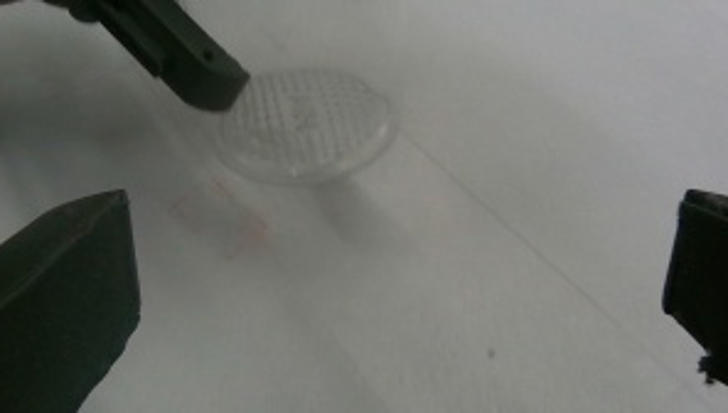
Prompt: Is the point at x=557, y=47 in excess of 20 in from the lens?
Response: no

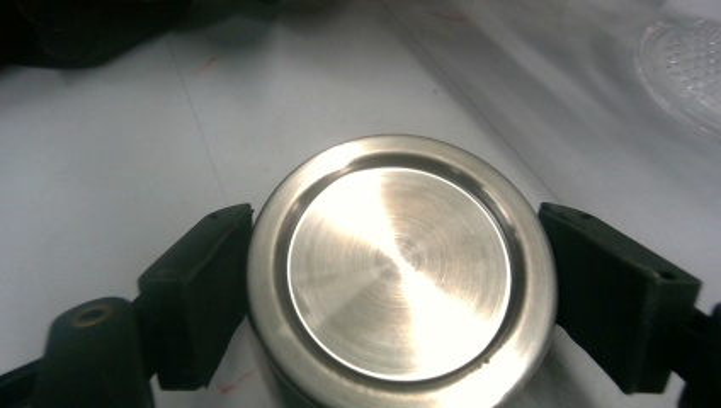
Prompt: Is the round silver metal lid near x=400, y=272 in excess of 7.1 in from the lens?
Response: no

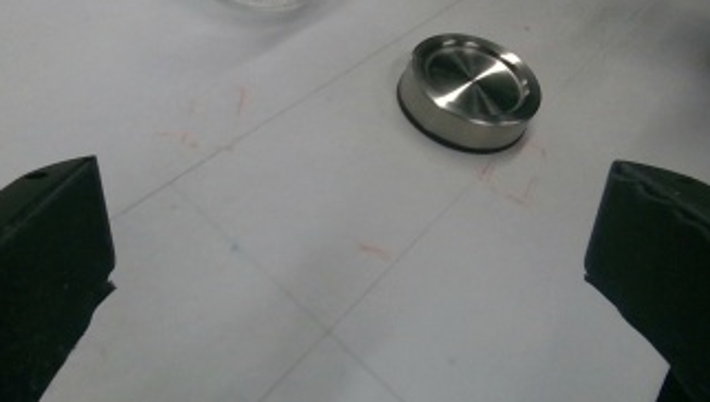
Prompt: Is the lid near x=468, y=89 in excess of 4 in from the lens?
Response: yes

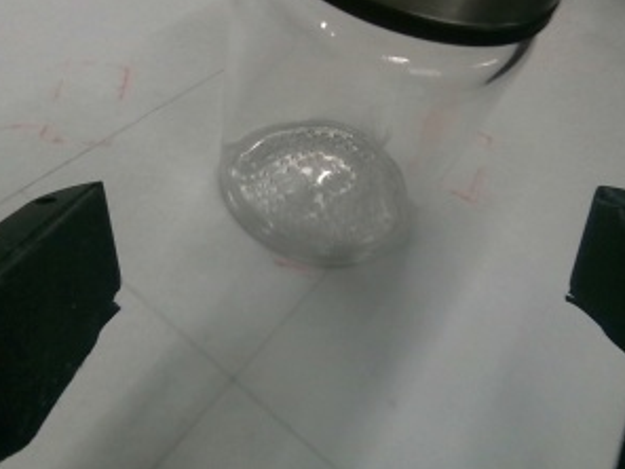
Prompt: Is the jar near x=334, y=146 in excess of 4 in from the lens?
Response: yes

